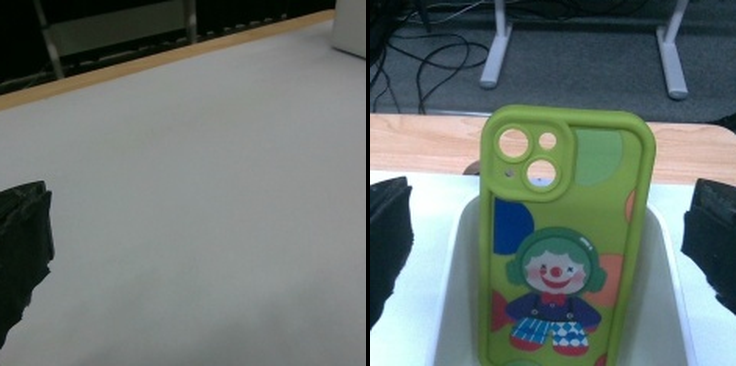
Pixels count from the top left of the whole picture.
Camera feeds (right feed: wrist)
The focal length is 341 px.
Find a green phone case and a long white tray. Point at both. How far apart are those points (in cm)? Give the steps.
Green phone case: at (566, 225), depth ≈ 16.1 cm
Long white tray: at (669, 304), depth ≈ 14.3 cm
Offset across the image ≈ 5.2 cm
Depth offset = 16.1 - 14.3 = 1.8 cm
Distance = sqrt(offset across the image^2 + depth offset^2) = sqrt(5.2^2 + 1.8^2) = 5.5 cm
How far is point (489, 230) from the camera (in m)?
0.165
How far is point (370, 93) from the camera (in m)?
1.420
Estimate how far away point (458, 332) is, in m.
0.157
